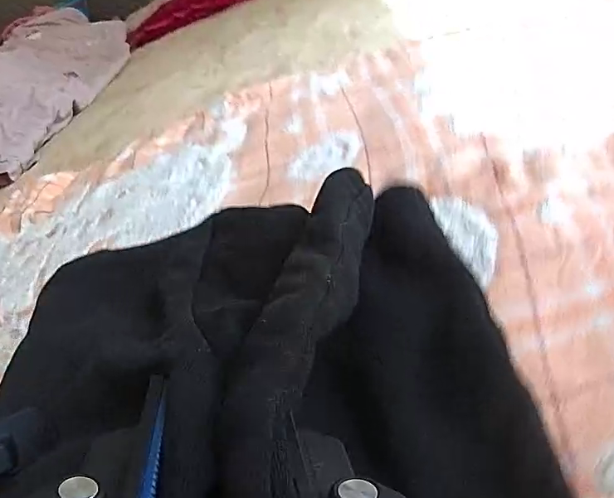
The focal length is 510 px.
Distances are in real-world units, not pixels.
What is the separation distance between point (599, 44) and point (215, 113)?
1.372 feet

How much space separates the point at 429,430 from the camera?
0.498 feet

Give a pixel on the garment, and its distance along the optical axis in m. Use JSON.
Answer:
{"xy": [288, 351], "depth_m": 0.129}

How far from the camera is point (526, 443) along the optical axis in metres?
0.13

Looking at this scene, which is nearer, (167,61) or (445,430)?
(445,430)

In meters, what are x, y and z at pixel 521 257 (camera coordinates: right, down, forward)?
(0.104, 0.003, 0.230)

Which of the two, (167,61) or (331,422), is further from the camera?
(167,61)

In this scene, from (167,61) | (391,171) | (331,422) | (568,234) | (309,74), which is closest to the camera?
(331,422)

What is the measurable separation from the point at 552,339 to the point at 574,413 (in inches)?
1.48

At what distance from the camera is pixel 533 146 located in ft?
0.97

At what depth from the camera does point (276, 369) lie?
12.2 centimetres

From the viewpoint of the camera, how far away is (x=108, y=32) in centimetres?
142.6

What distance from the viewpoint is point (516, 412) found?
5.47 inches

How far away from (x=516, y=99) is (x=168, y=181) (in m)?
0.31

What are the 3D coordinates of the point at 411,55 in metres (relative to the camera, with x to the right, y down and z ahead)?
(0.116, -0.202, 0.502)

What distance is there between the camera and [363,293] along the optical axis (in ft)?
0.67

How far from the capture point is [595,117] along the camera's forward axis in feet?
0.97

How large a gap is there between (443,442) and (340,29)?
0.66 m
